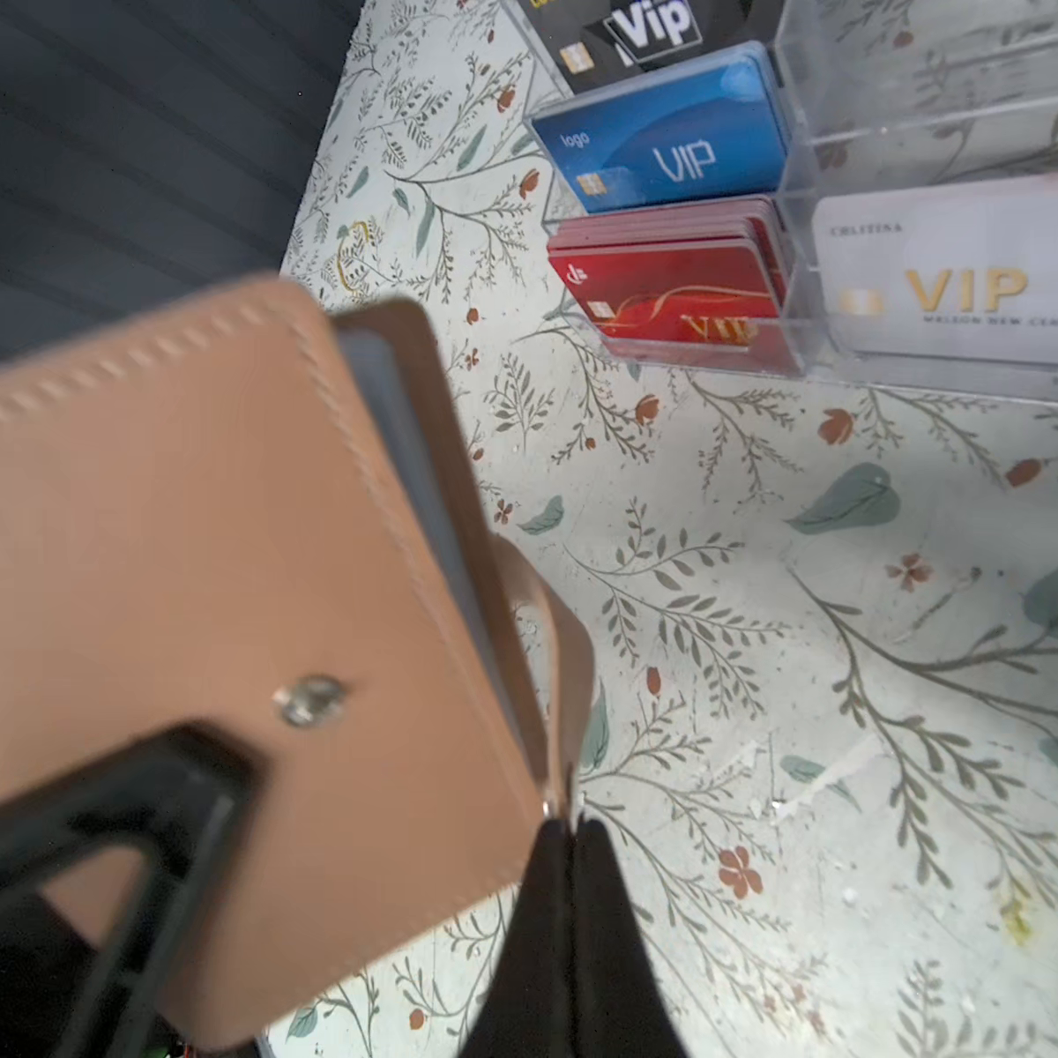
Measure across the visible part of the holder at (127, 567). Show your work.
Physical size ≈ 10.3 cm
Edges: (39, 352), (355, 972)
Size in the image = √((355 - 39)² + (972 - 352)²) = 696 px
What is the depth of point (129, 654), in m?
0.077
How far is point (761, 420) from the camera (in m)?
0.214
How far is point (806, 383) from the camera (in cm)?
20.6
